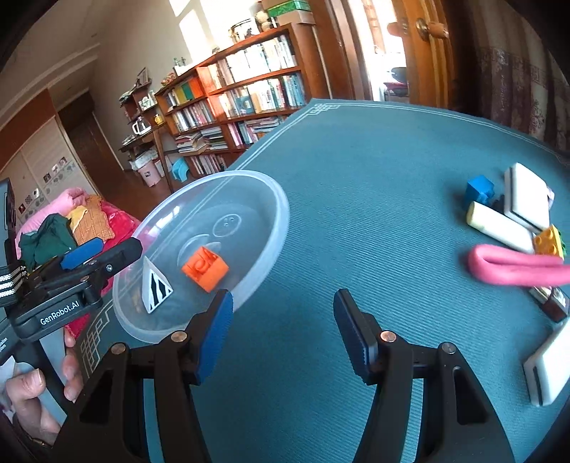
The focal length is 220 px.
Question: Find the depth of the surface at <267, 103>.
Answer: About 122.1cm.

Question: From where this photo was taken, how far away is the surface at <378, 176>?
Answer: About 23.9cm.

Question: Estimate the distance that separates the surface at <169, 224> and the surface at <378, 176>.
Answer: About 28.8cm.

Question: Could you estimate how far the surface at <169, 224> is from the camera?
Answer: About 28.6cm.

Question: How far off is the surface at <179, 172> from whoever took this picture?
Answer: About 223.6cm.

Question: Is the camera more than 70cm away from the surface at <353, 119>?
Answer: No.

